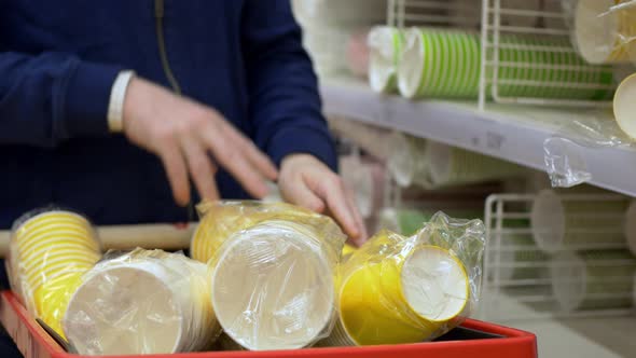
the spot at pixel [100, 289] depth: 89 cm
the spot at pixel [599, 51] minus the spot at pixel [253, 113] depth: -29 cm
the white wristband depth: 123 cm
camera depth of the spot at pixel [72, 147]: 141 cm
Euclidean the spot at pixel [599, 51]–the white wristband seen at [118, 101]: 51 cm
